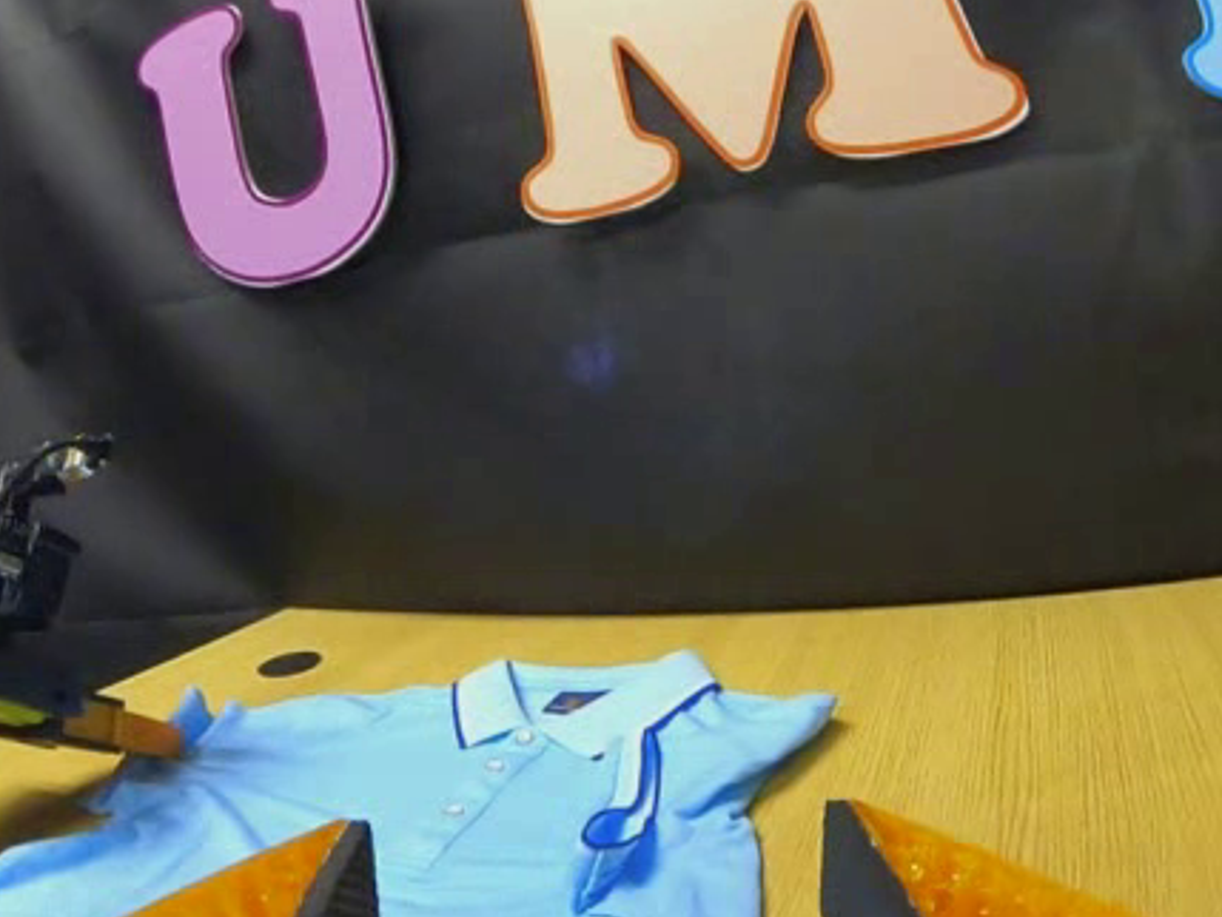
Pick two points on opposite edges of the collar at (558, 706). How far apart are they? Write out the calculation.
Physical size: about 14.5 cm
Endpoints: (453, 711), (687, 701)
Apparent size = sqrt((687 - 453)^2 + (711 - 701)^2) = 234 px
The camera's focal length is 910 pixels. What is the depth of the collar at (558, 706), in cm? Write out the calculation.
Depth = focal length * physical size / apparent size = 910 * 14.5 / 234 = 56.4 cm
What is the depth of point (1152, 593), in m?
0.522
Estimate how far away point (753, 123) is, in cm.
59.2
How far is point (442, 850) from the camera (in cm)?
38.4
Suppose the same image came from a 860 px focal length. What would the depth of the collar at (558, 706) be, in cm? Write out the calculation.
Depth = focal length * physical size / apparent size = 860 * 14.5 / 234 = 53.3 cm
